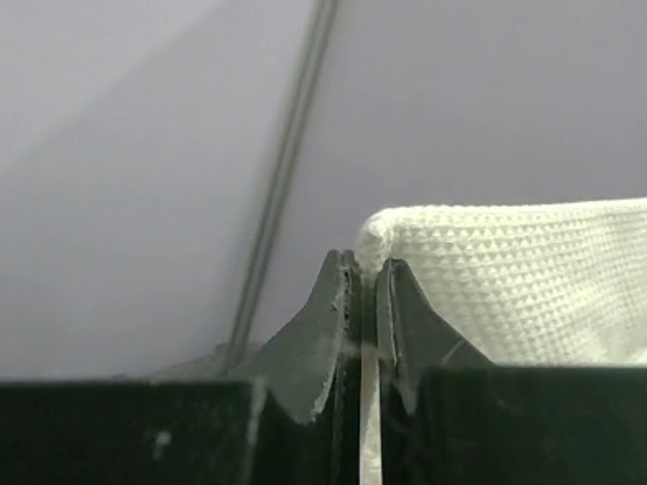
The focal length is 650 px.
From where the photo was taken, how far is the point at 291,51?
1.102m

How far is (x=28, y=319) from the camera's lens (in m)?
0.945

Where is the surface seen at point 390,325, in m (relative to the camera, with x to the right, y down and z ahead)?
(0.011, 0.013, 0.102)

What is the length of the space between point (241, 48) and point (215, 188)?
240 mm

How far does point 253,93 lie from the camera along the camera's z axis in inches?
42.47

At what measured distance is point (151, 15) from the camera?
87.6 cm

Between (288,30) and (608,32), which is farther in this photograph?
(288,30)

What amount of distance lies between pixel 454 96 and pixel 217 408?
101.1 cm

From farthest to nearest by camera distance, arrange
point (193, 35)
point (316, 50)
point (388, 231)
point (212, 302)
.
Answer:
point (212, 302) → point (316, 50) → point (193, 35) → point (388, 231)

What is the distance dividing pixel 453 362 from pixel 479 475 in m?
0.051

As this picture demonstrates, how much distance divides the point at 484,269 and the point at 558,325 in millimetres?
51

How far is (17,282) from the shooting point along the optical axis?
2.968 ft

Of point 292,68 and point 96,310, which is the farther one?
point 292,68

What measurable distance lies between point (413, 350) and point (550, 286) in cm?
12.8

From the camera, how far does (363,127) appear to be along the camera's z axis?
1.091m

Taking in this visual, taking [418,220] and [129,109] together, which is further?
[129,109]

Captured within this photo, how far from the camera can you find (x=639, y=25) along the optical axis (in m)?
0.837

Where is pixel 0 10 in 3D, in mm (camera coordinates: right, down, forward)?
(-359, -259, 734)

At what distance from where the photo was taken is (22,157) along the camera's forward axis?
0.832 meters

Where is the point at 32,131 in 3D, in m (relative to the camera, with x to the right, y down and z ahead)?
(-0.359, -0.139, 0.826)

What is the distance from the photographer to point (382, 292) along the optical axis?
123 mm

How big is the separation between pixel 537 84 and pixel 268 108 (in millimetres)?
456

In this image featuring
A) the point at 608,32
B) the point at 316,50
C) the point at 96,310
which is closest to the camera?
the point at 608,32
